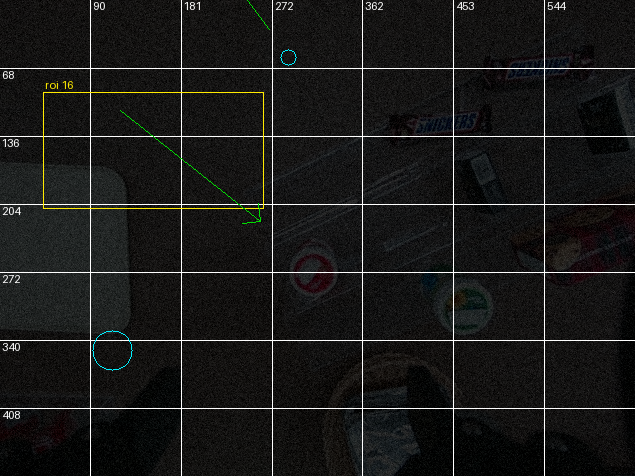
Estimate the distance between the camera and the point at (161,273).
0.588 metres

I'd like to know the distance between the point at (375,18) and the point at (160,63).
0.295 metres

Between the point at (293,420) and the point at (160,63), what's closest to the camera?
the point at (160,63)

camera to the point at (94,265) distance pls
0.589 metres

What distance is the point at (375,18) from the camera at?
0.520 metres

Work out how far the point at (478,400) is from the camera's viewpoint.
0.623 metres

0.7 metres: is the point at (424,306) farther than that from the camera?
no

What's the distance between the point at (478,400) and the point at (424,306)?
0.237 metres

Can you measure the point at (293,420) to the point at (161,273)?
0.308 metres

